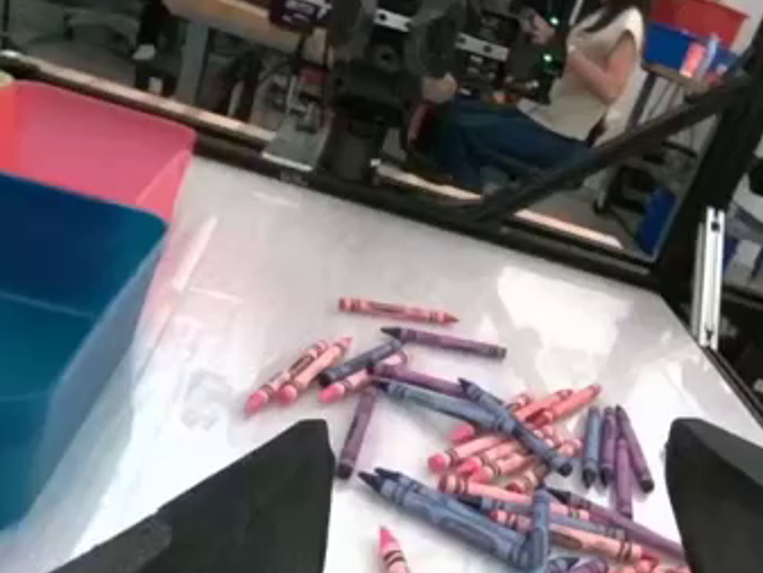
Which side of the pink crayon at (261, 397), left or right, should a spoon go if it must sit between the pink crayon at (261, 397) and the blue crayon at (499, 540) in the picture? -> Right.
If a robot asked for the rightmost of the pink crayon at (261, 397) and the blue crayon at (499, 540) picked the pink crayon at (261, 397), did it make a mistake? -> Yes.
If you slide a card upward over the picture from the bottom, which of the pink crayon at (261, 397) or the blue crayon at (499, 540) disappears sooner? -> The blue crayon.
